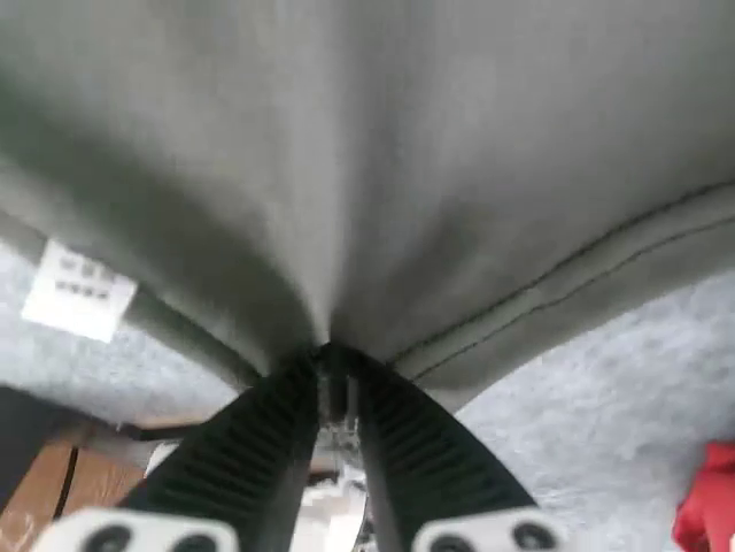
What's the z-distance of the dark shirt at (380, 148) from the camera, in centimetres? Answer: It's roughly 10.1 cm from the lens.
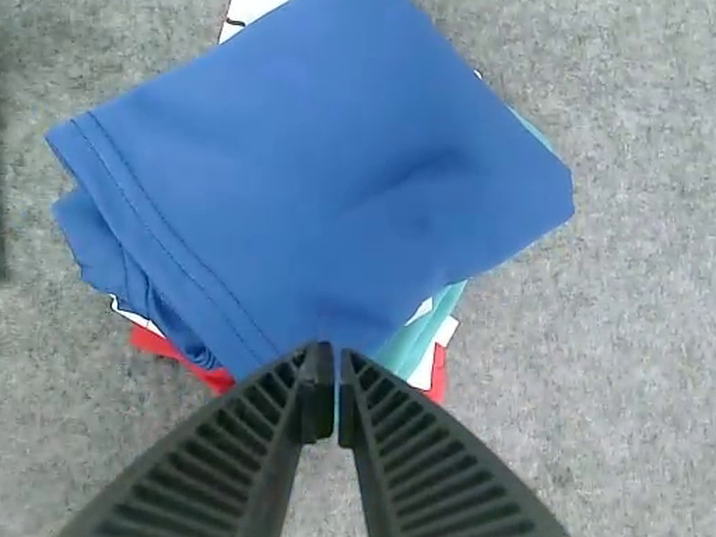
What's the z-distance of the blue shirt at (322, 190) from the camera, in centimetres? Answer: It's roughly 24.7 cm from the lens.
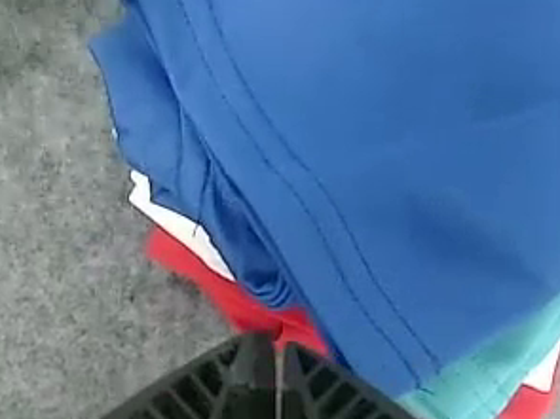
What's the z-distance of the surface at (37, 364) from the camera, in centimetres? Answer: It's roughly 27.7 cm from the lens.
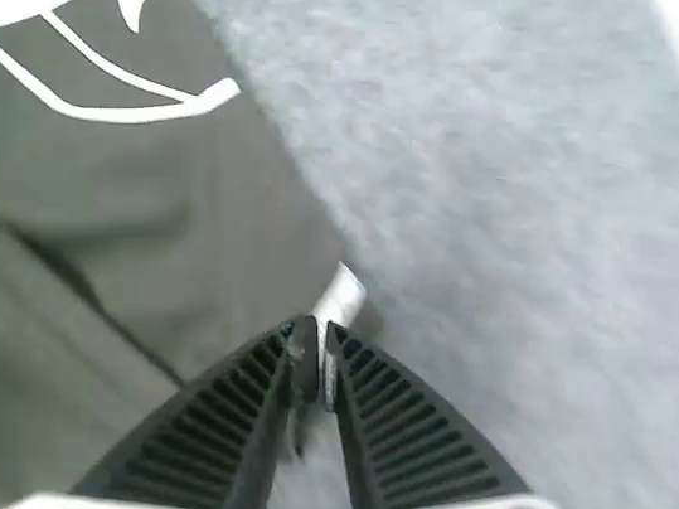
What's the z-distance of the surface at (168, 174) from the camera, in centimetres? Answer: It's roughly 20.6 cm from the lens.
